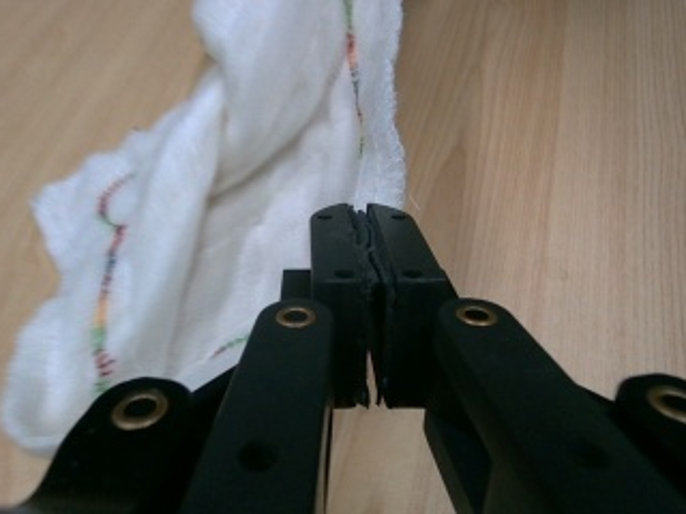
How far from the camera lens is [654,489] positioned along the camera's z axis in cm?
4.8

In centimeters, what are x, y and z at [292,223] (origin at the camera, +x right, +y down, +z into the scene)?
(-2.0, -1.3, 17.9)

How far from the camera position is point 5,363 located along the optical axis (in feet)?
0.55

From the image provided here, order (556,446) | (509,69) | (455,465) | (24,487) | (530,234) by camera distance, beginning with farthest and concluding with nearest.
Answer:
(509,69) → (530,234) → (24,487) → (455,465) → (556,446)

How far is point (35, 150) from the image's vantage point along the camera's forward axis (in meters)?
0.22

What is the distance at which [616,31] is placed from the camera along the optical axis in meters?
0.23

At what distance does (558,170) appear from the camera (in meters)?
0.19

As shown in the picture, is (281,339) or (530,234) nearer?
(281,339)

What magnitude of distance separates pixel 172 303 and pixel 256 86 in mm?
81

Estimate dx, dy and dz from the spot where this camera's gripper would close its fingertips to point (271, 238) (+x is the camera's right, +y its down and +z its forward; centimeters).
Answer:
(-3.3, -0.9, 6.5)

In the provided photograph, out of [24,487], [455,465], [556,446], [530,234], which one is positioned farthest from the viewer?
[530,234]

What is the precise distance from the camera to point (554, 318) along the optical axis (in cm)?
16.3

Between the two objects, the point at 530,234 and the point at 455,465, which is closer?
the point at 455,465

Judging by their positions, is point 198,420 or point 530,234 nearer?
point 198,420

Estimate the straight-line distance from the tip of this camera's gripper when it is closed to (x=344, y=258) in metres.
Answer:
0.02

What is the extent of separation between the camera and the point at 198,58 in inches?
9.56

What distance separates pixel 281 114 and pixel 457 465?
0.456ft

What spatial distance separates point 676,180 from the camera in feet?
0.62

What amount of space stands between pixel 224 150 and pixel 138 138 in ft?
0.23

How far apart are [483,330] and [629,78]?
0.20 meters

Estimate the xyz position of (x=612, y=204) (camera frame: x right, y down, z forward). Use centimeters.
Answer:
(10.4, -2.0, 18.4)

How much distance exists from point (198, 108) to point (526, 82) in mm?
150

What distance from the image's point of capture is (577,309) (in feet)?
0.54

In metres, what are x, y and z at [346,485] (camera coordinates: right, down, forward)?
(0.001, 0.069, 0.141)

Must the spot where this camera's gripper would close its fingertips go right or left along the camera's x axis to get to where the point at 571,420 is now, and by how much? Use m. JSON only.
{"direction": "right", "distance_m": 0.021}

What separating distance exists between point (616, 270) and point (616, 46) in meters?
0.13

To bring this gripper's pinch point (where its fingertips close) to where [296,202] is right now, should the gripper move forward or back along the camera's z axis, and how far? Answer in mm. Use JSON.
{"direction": "forward", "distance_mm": 70}
